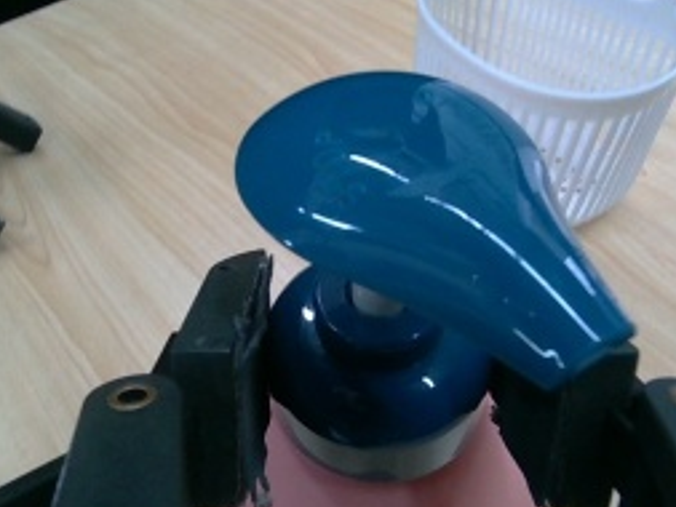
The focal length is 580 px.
Query: Distance from camera to pixel (386, 420): does it exceed 20 cm?
Result: No.
Query: Pixel (60, 180) and the dark blue collar at pixel (367, 380): which is further from the camera? Answer in a sentence.
Result: Between pixel (60, 180) and the dark blue collar at pixel (367, 380), the greater distance from the camera belongs to pixel (60, 180).
Query: Does pixel (233, 294) or pixel (442, 46) sit farther from the camera? Answer in a sentence.
Result: Between pixel (233, 294) and pixel (442, 46), the greater distance from the camera belongs to pixel (442, 46).
Query: Which is the far one, pixel (121, 270) or pixel (484, 156)? Answer in a sentence.
Result: Between pixel (121, 270) and pixel (484, 156), the one lying at greater depth is pixel (121, 270).
Query: What distance separates pixel (658, 345) from the camera? Use centimetres. Tell me briefly.
Result: The z-distance from the camera to pixel (658, 345) is 25.8 cm.
Query: distance between pixel (121, 270) and the dark blue collar at pixel (367, 380)? Use centimetres. Reply in plain English.
Result: Straight-line distance, pixel (121, 270) to the dark blue collar at pixel (367, 380): 25.2 cm.
Query: Please determine how far apart pixel (484, 156) and pixel (386, 420) are. Use centimetres. Tell me briefly.
Result: The Euclidean distance from pixel (484, 156) to pixel (386, 420) measures 4.0 cm.
